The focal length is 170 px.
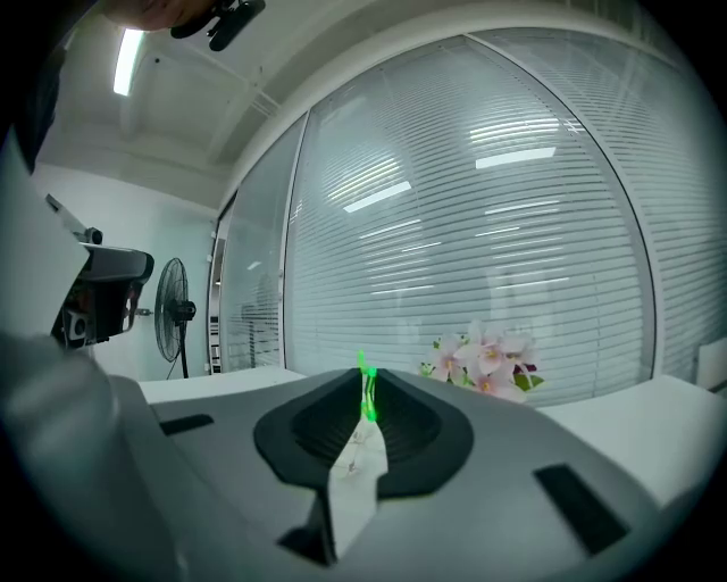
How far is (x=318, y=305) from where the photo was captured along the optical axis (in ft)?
1.867

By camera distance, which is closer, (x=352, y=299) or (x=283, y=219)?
(x=352, y=299)

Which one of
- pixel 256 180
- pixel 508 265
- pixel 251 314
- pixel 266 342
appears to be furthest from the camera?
pixel 256 180

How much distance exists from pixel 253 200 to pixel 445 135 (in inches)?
48.47

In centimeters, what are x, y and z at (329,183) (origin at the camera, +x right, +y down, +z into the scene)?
(-14.2, -41.9, 61.5)

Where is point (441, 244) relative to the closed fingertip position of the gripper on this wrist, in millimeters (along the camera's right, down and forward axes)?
(186, -156, 274)

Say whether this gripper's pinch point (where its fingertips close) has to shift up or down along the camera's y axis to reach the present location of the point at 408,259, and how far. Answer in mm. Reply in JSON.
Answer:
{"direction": "up", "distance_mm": 126}

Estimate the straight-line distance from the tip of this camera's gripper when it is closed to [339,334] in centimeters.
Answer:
42.3

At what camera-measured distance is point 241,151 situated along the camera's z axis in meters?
1.950

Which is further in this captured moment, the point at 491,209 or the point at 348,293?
the point at 348,293

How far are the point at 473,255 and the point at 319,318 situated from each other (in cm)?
48.3

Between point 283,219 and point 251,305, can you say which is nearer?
point 283,219

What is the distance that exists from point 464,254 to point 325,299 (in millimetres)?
424

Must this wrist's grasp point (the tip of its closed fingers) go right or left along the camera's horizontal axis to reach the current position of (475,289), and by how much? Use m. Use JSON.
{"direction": "right", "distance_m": 0.243}

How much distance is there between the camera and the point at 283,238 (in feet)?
2.325

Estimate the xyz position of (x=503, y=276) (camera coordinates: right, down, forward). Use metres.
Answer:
(0.289, -0.025, 0.302)

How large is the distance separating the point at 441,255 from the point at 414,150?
0.353 m

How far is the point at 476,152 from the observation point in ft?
1.101

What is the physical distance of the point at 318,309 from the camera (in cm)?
56.7

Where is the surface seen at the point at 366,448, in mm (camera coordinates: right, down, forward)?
(2, 368, 310)

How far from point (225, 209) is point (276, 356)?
222.3cm

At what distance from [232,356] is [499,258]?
58.18 inches

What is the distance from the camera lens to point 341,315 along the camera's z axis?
515 mm

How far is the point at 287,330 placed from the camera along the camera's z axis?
2.067ft

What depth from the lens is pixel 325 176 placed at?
2.092 ft

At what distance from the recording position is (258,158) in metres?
1.182

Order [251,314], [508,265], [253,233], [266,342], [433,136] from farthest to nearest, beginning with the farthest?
[253,233]
[251,314]
[266,342]
[433,136]
[508,265]
